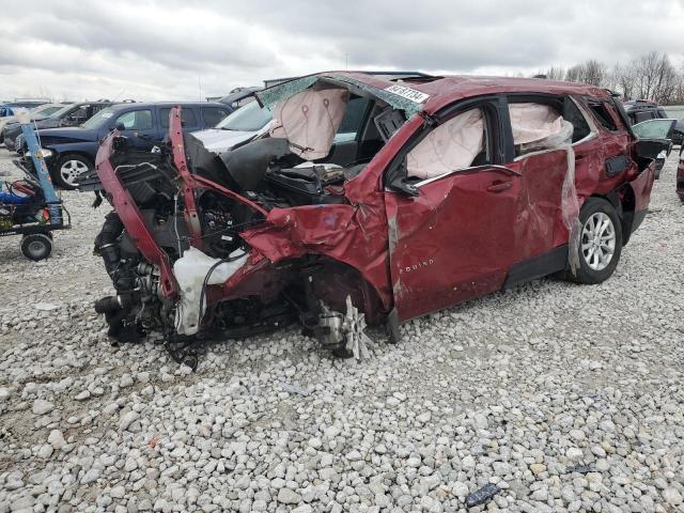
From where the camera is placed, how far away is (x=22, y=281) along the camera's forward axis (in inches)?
214

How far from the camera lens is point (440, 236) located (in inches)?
143

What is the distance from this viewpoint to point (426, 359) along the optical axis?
3.62 m

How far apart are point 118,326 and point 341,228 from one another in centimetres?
182

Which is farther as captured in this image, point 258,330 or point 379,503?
point 258,330

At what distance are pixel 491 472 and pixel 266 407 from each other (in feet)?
4.32

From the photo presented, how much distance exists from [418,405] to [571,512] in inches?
39.4

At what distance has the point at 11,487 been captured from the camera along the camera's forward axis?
2455 millimetres

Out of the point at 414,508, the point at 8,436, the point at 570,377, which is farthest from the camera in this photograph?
the point at 570,377

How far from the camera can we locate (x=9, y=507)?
92.2 inches

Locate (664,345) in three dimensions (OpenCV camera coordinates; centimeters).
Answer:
(235, 65, 377)

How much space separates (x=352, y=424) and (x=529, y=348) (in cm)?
158

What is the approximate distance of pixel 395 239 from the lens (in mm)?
3432

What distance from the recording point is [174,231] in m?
3.39

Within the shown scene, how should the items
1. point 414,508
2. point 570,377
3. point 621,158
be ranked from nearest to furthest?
1. point 414,508
2. point 570,377
3. point 621,158

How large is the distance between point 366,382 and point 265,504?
3.76ft

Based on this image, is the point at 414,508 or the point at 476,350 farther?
the point at 476,350

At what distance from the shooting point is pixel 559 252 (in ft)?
14.8

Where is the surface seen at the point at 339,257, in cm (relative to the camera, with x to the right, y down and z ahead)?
(-2, 0, 328)

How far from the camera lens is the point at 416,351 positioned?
12.2 ft

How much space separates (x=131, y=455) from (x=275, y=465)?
75cm

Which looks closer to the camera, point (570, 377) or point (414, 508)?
point (414, 508)

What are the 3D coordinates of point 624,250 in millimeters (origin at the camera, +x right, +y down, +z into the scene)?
(3330, -69, 6082)
